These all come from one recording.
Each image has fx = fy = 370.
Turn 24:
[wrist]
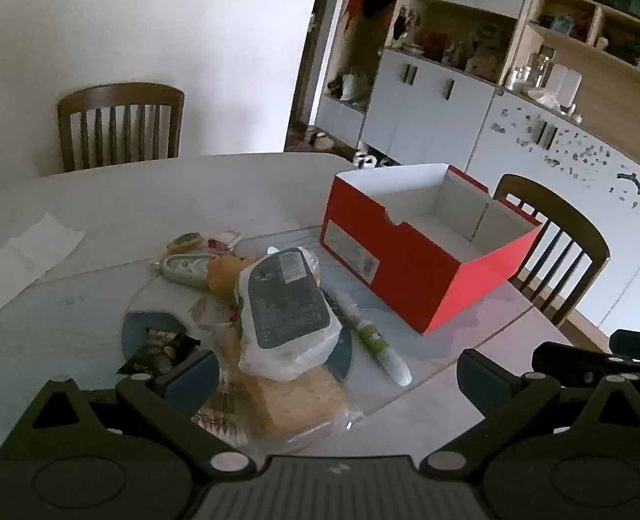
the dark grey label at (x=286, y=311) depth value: 28cm
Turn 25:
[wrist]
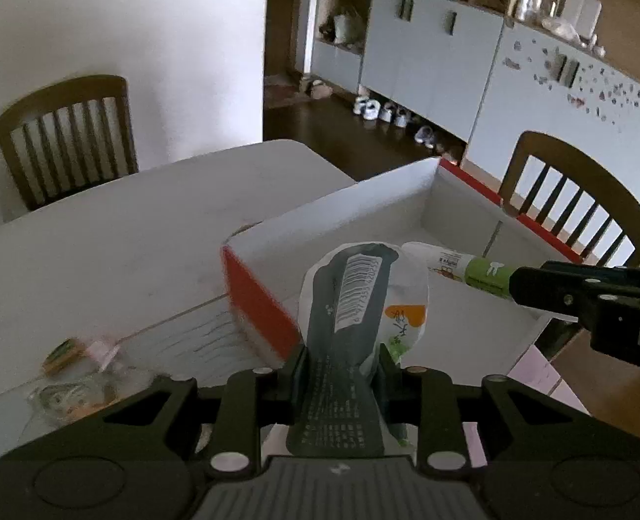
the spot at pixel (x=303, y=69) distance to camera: 282cm
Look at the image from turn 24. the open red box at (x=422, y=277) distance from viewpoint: 40cm
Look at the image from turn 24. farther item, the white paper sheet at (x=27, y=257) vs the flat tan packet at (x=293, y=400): the white paper sheet
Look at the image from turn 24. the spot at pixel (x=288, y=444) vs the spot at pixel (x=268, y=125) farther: the spot at pixel (x=268, y=125)
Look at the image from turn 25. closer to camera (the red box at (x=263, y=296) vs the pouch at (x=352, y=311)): the pouch
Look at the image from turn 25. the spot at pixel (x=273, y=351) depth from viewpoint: 29cm
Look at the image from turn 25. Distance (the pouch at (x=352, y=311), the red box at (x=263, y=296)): 13cm
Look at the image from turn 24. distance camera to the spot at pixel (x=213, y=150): 140cm
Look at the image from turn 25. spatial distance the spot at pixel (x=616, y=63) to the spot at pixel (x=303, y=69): 237cm
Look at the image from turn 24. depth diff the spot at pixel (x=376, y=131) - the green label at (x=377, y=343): 231cm
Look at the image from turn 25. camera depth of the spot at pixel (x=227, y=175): 53cm
